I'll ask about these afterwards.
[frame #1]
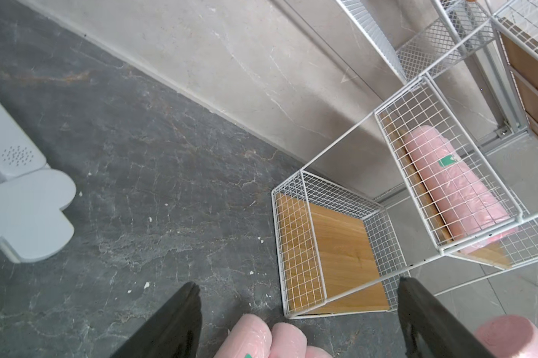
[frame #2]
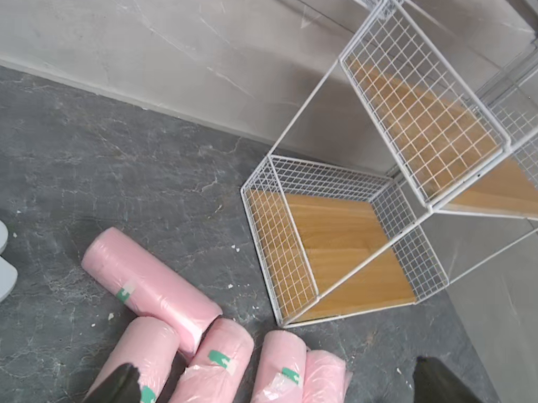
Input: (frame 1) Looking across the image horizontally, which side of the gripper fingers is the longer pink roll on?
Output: Right
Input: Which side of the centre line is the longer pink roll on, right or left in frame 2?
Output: Left
